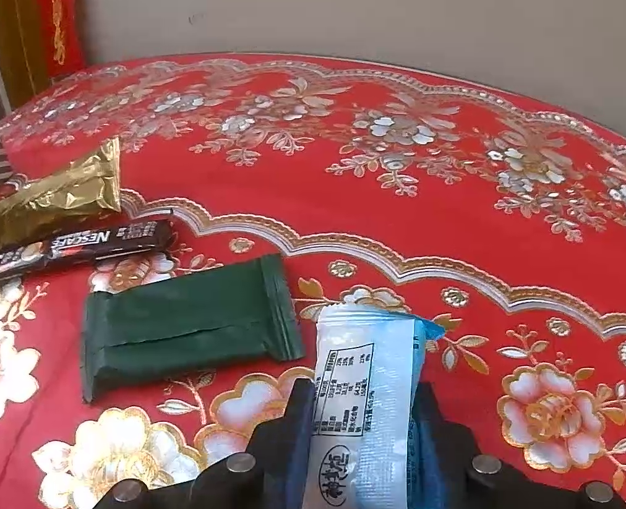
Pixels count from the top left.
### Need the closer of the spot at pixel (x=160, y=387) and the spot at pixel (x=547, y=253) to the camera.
the spot at pixel (x=160, y=387)

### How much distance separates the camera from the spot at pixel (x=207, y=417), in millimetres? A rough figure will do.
123 millimetres

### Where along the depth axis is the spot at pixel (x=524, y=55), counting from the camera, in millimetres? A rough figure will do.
332 millimetres

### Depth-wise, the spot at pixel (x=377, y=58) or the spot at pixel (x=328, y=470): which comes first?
the spot at pixel (x=328, y=470)

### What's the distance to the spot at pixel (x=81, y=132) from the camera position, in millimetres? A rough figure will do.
309 millimetres

